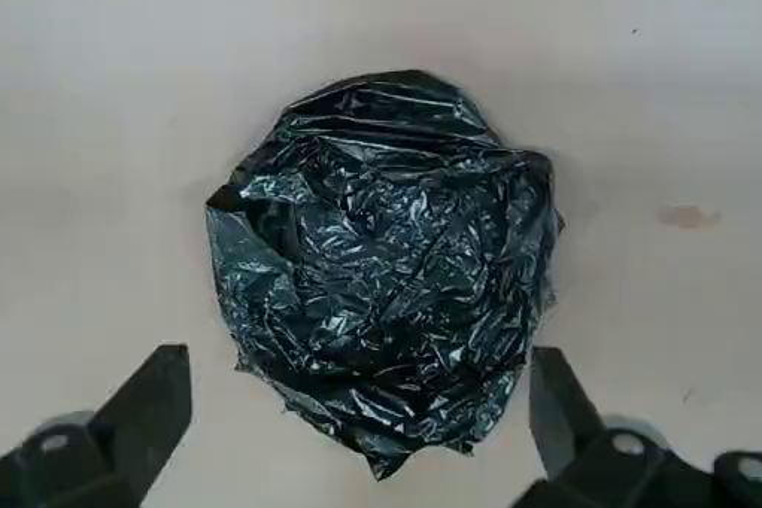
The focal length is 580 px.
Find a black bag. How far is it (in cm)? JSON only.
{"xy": [385, 265], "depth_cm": 57.5}
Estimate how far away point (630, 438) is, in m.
0.095
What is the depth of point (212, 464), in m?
0.642
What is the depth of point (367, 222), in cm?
55.7
